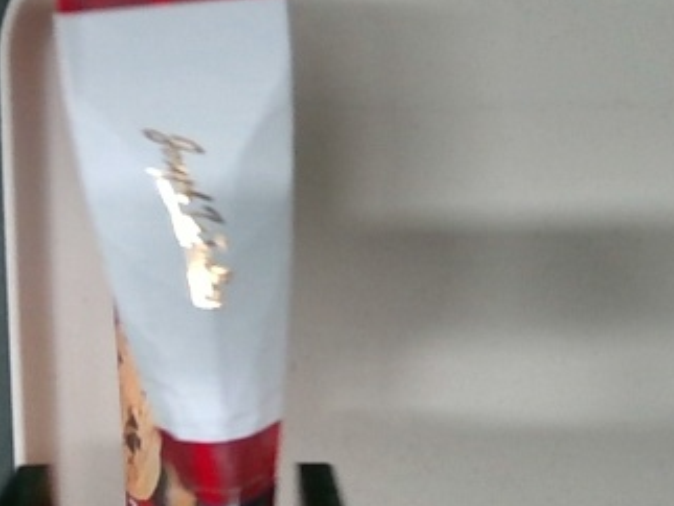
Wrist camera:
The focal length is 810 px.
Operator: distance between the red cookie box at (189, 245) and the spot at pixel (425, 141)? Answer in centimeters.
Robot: Roughly 11.2 cm in a straight line.
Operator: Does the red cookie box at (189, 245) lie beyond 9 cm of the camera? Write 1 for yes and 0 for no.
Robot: 1
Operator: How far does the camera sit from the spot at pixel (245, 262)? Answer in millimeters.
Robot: The camera is 132 mm from the spot at pixel (245, 262).
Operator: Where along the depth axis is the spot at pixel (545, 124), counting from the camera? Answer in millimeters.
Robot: The camera is 229 mm from the spot at pixel (545, 124).
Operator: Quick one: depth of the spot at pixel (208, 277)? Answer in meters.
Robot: Close to 0.129 m.
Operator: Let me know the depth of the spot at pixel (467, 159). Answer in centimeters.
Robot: I'd estimate 22.8 cm.
